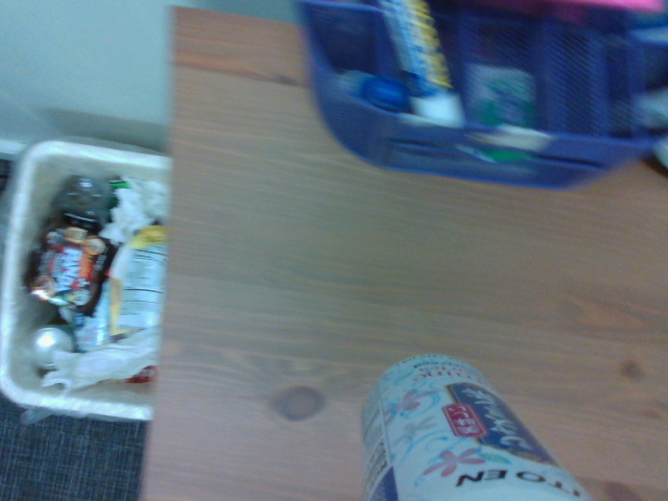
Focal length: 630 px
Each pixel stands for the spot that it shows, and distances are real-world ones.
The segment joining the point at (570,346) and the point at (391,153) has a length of 17.0 cm.
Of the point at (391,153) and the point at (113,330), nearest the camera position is the point at (391,153).
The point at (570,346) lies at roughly 40.8 cm from the camera.
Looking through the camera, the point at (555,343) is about 40.8 cm away.
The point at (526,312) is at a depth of 40.7 cm.
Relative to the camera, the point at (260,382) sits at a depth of 39.5 cm.
